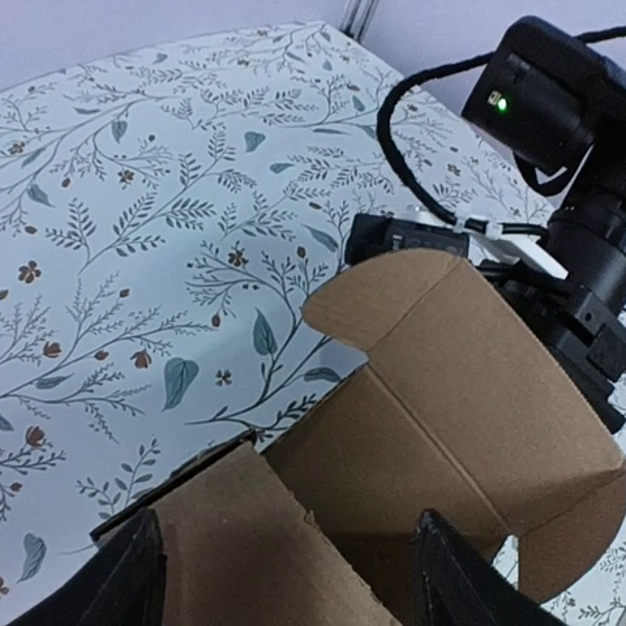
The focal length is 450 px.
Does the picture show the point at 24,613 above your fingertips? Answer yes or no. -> No.
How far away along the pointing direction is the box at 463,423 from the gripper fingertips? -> About 4.6 centimetres.
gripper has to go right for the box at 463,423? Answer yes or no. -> Yes.
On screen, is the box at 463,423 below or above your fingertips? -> Above.
